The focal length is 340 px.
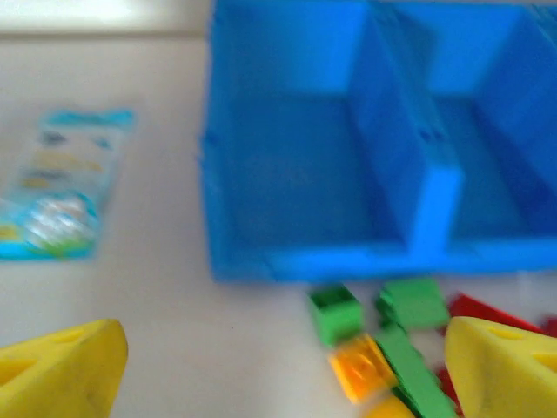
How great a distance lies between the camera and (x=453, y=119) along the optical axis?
0.39 metres

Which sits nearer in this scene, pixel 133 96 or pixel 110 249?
pixel 110 249

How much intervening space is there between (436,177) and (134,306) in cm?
23.9

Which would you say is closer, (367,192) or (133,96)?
(367,192)

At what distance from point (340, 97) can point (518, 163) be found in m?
0.19

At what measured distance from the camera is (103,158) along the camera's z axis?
32.7 centimetres

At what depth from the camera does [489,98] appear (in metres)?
0.38

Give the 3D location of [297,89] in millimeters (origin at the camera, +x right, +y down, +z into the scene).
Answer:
(20, -132, 377)

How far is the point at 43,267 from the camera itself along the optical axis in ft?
0.91

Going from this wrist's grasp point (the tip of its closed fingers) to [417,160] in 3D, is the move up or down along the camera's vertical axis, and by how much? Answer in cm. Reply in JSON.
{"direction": "up", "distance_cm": 6.7}

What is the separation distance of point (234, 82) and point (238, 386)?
267 millimetres

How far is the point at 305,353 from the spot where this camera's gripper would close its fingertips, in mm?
180

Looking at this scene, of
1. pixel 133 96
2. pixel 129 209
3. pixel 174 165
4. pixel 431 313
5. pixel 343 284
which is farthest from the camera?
pixel 133 96

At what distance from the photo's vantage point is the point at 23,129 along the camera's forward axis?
352 mm

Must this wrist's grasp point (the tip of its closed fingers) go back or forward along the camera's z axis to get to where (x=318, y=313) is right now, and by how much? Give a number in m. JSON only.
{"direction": "forward", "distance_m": 0.157}

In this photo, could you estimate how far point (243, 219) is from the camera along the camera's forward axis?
0.31 m

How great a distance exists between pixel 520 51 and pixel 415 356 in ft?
1.01

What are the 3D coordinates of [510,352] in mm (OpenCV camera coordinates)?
(47, 29, 69)

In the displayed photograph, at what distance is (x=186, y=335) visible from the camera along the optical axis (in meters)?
0.26

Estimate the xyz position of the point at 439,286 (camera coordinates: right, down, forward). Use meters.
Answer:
(0.138, 0.066, 0.291)

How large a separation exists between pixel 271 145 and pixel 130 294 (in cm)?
19.2

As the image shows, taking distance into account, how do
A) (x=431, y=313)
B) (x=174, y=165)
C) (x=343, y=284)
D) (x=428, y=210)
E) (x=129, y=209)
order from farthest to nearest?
(x=174, y=165), (x=129, y=209), (x=343, y=284), (x=431, y=313), (x=428, y=210)

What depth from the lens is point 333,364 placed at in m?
0.25

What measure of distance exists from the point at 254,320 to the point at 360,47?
273 mm

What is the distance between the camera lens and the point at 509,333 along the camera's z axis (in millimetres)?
79

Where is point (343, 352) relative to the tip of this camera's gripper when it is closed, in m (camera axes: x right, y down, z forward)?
(0.044, 0.066, 0.146)

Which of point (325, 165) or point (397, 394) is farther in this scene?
point (325, 165)
